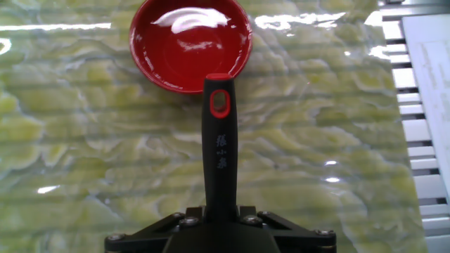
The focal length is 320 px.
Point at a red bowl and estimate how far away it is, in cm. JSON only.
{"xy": [191, 34], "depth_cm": 46.9}
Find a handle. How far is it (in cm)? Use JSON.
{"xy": [219, 118], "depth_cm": 14.1}
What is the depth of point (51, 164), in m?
0.43
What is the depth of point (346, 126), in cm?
45.5
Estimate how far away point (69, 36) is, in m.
0.47
